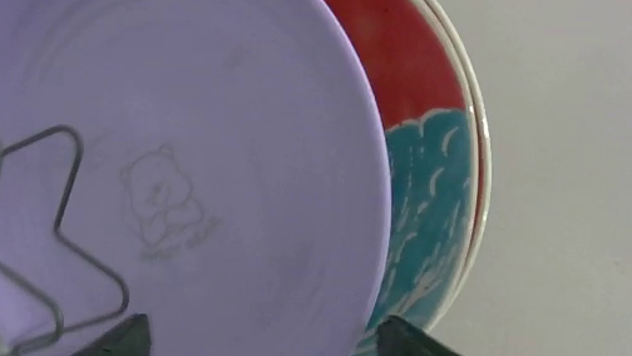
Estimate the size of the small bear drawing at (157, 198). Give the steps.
Real size: about 3.5 cm
Edge pixels: (136, 161), (178, 235)
Size in the image = sqrt((178 - 136)^2 + (235 - 161)^2) = 85 px
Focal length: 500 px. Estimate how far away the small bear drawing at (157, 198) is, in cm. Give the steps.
Distance from the camera = focal length * real size / size in the image = 500 * 3.5 / 85 = 20.6 cm
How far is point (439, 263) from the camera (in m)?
0.176
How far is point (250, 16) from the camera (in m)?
0.158
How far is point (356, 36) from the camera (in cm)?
17.3
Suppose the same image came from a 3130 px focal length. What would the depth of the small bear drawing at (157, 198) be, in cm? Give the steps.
Distance from the camera = focal length * real size / size in the image = 3130 * 3.5 / 85 = 128.9 cm
